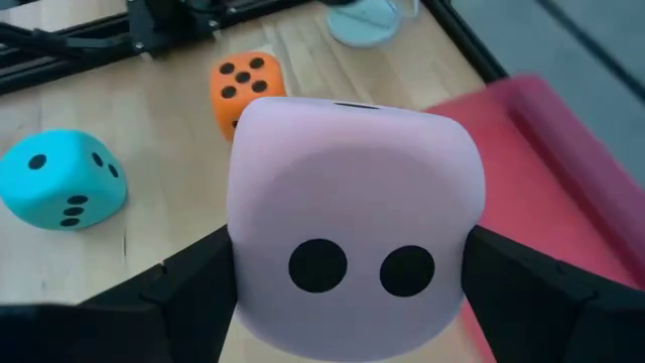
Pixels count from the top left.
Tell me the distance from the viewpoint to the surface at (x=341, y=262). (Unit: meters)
0.092 m

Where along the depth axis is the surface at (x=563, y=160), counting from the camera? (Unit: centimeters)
35.9 cm

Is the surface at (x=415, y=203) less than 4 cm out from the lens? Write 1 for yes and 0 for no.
0

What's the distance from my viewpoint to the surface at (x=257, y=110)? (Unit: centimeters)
9.2 cm

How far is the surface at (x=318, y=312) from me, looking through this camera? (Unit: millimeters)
96 mm

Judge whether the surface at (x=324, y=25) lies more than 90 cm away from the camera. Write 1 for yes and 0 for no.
0

